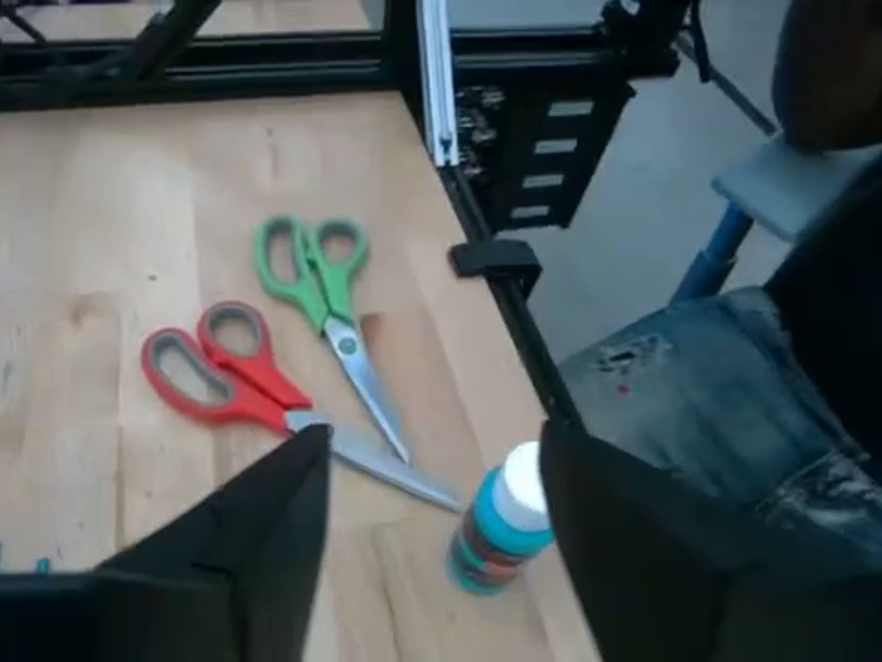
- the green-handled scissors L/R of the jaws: left
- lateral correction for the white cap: right
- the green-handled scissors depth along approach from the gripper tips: 26.2 centimeters
